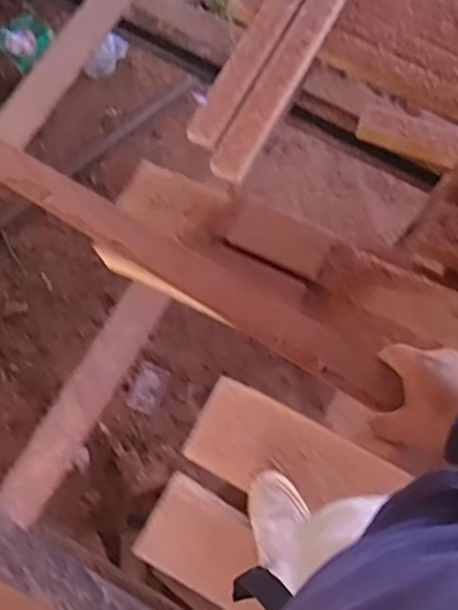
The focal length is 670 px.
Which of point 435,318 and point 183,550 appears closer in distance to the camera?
point 435,318

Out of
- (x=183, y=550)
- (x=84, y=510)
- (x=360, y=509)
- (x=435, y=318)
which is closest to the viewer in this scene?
(x=360, y=509)

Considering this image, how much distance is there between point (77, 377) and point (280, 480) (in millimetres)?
483

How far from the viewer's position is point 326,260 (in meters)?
0.85

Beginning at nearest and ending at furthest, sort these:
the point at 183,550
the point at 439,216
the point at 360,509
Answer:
the point at 360,509, the point at 439,216, the point at 183,550

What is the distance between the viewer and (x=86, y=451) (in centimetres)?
225.8

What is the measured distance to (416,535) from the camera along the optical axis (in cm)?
41.8

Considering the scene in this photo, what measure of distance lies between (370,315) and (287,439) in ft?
1.99

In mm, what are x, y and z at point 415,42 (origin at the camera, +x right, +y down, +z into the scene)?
(453, -636, 1618)

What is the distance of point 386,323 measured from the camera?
2.750ft

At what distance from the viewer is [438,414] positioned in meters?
0.53

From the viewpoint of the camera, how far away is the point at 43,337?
2.48m

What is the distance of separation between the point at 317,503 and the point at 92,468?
1093 mm

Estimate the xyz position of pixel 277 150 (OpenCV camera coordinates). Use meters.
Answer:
(0.188, -0.582, 2.547)

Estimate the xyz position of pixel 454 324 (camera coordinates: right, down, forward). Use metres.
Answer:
(0.286, 0.026, 0.839)

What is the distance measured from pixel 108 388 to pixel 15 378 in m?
1.00

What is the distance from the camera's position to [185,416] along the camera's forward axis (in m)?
2.29

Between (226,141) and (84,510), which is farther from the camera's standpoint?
(84,510)

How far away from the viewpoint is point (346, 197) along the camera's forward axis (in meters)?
2.52

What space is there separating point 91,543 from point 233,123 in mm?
1444

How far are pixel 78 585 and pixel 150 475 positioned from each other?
0.88 m

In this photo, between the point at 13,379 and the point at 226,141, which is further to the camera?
the point at 13,379

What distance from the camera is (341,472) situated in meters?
1.37
